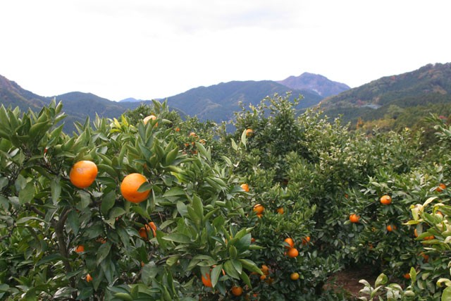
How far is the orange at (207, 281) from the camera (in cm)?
146.9
